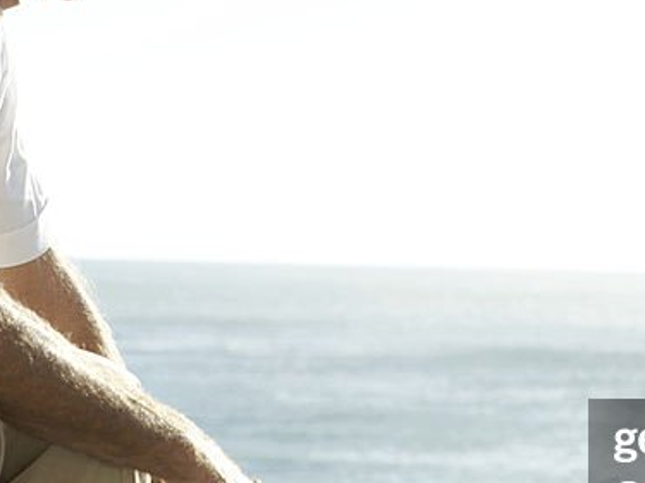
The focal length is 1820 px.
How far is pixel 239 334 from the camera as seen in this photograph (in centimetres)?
3435

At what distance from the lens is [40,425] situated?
2.14 meters

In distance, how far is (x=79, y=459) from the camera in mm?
2184

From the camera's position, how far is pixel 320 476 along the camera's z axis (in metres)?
19.6

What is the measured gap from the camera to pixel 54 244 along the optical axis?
2.83 metres

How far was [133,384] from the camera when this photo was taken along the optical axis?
2.26 metres

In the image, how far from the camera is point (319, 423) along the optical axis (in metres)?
23.8

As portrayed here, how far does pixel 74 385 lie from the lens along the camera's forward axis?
2115 mm
